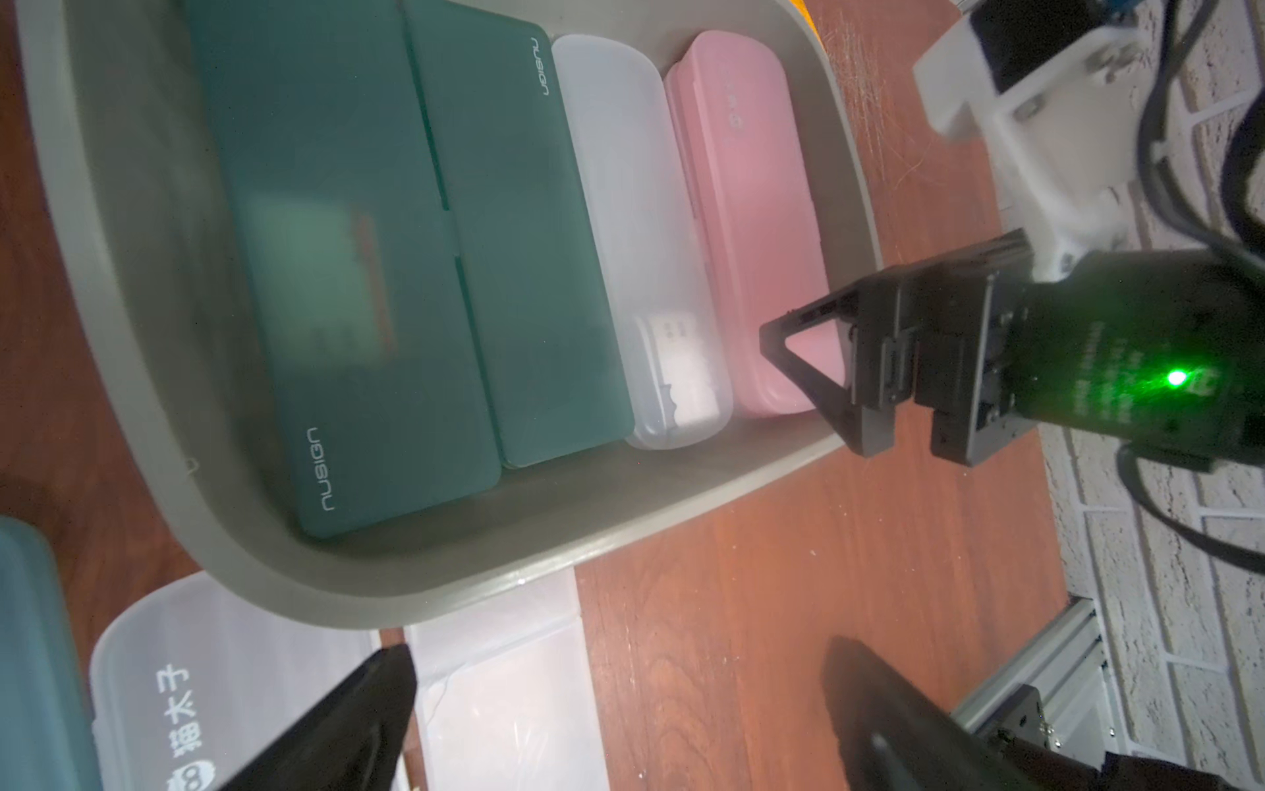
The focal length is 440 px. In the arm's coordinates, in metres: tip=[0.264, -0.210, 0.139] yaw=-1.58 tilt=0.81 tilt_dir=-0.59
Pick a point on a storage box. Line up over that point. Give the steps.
Storage box: pixel (478, 583)
Where the gripper would land: (528, 595)
Gap right in the picture ~ -0.017 m
Gap up in the picture ~ 0.006 m
Picture right, in the arm's axes = (cos(yaw), sin(yaw)) = (cos(-1.58), sin(-1.58)) = (-0.009, -1.000)
Picture up, in the arm's axes = (-sin(yaw), cos(yaw)) = (1.000, -0.009)
Move = gap right * picture right + gap up * picture up = -0.017 * (-0.009, -1.000) + 0.006 * (1.000, -0.009) = (0.006, 0.017) m
New position = tip + move = (0.264, -0.210) + (0.006, 0.017) = (0.270, -0.193) m
Distance to move = sqrt(0.006**2 + 0.017**2) = 0.018 m
Already lined up (within 0.02 m)? 0.018 < 0.02, so yes
